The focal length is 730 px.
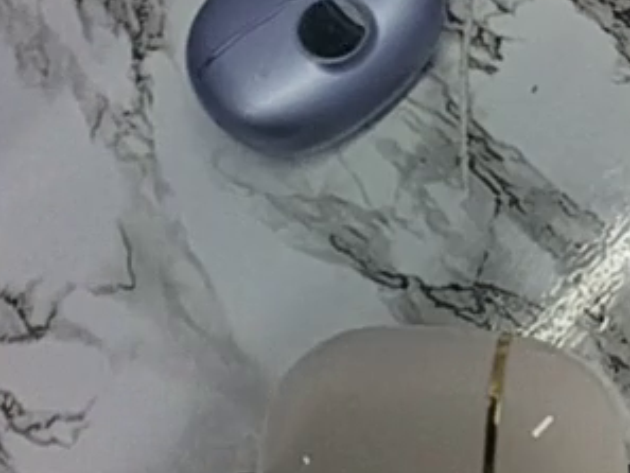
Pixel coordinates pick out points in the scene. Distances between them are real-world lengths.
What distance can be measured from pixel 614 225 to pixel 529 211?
0.021m

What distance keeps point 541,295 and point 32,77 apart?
14.7 cm

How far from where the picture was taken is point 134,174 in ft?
0.601

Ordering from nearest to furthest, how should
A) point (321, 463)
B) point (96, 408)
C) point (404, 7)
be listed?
point (321, 463)
point (404, 7)
point (96, 408)

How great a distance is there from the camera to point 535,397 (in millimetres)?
74

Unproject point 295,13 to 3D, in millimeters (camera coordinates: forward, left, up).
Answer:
(153, 5, 48)

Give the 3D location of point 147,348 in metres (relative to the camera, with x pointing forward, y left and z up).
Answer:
(0.175, 0.041, -0.028)

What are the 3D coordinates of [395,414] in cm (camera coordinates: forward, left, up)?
(7.6, -0.8, -1.9)

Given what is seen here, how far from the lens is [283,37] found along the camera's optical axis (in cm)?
15.3

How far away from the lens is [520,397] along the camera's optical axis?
0.242ft

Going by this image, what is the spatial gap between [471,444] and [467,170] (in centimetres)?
10.6

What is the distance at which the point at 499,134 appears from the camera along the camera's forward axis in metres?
0.170

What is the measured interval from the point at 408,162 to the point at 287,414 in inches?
3.95

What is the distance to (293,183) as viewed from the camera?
176 millimetres

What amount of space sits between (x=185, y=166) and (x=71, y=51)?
0.050m

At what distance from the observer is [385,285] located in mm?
168

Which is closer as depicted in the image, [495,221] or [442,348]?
[442,348]

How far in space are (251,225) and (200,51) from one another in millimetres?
43

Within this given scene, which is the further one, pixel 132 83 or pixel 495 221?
pixel 132 83

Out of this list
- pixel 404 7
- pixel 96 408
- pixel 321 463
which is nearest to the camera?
pixel 321 463

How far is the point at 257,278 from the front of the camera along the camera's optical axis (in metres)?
0.173

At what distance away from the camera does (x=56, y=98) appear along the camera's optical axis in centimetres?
19.1
